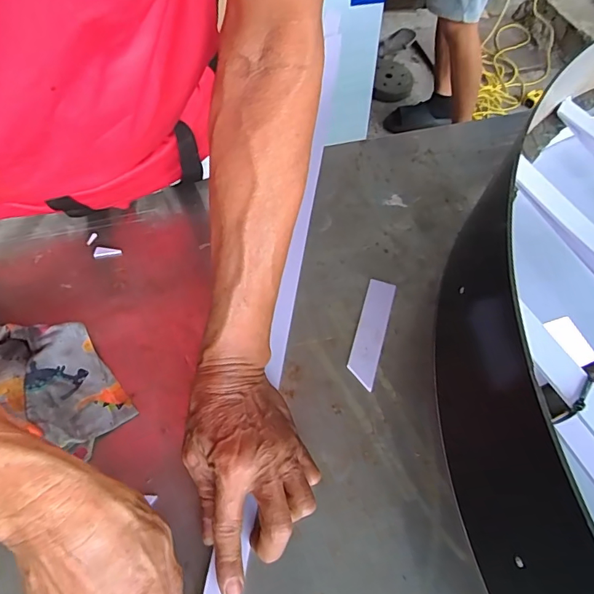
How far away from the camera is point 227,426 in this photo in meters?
0.328

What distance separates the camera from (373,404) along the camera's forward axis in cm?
40.1

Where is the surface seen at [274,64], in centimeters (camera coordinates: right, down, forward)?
(-1.4, -14.8, 28.5)

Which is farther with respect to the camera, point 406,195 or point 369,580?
point 406,195

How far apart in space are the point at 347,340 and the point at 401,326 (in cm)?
5.8

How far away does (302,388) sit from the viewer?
40.3 centimetres

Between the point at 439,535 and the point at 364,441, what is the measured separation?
0.089 meters

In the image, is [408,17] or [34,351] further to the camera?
[408,17]

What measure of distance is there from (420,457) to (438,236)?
241 millimetres

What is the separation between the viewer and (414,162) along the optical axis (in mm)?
572

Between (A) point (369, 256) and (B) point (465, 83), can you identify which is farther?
(B) point (465, 83)

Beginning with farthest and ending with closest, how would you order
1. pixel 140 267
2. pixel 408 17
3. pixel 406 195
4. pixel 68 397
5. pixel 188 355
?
pixel 408 17
pixel 406 195
pixel 140 267
pixel 188 355
pixel 68 397

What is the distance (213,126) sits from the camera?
326 mm

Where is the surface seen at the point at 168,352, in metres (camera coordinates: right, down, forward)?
(-0.120, 0.052, 0.420)

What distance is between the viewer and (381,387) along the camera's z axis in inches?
16.12

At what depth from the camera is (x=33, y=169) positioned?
31.5cm

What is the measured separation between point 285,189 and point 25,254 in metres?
0.311

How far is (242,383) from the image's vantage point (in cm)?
35.0

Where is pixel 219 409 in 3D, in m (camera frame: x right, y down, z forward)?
(-0.058, 0.084, 0.334)

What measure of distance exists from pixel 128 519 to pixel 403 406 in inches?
9.48

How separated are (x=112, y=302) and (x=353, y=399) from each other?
252 millimetres

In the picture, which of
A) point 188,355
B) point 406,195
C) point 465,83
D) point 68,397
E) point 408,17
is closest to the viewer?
point 68,397

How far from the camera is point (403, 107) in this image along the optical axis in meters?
1.694
